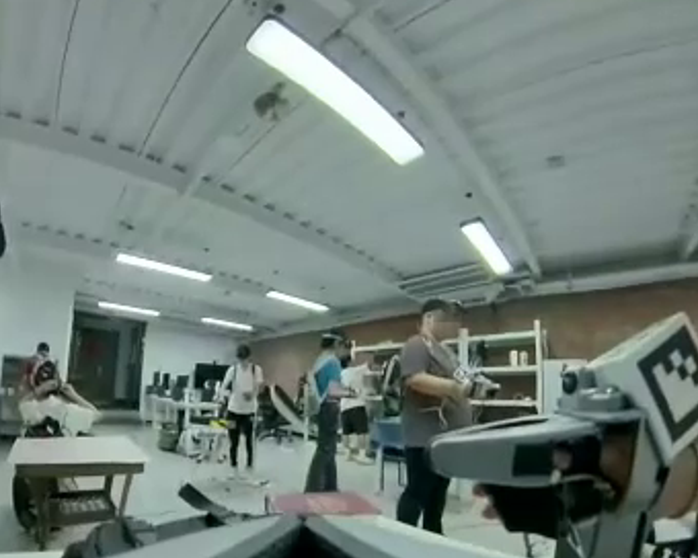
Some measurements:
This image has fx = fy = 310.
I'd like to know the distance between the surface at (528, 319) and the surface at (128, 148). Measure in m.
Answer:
4.835 meters
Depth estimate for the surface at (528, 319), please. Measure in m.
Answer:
4.000 meters
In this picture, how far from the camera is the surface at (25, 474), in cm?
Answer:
70.2 centimeters
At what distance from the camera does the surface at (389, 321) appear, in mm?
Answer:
4766 millimeters
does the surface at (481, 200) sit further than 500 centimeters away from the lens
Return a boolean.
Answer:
false
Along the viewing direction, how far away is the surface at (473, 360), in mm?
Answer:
3943 millimeters
